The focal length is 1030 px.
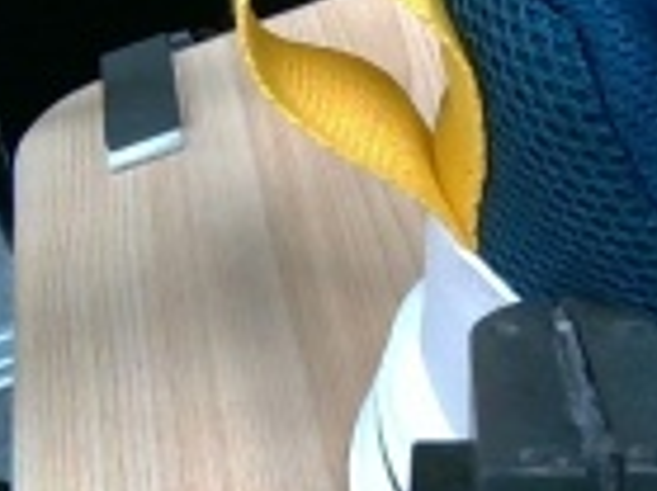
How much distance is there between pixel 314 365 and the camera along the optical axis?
0.209m

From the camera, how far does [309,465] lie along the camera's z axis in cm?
19.2

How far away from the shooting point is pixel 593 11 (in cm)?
10.1

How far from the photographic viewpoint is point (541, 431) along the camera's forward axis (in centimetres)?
7.8

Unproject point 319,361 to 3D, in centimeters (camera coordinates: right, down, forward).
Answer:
(-0.1, 2.4, 20.9)

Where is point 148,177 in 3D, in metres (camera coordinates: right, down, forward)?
(-0.044, -0.017, 0.270)

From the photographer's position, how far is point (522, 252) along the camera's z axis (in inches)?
3.79

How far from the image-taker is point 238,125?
0.274 metres

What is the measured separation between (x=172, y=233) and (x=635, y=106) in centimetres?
16.5

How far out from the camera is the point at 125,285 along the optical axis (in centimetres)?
24.4

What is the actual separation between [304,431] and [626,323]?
0.374 feet

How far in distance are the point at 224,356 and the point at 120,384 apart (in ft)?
0.075

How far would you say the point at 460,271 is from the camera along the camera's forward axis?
110 millimetres

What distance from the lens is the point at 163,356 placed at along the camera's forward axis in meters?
0.224

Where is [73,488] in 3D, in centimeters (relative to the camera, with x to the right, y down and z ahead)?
(-4.9, 4.8, 20.6)
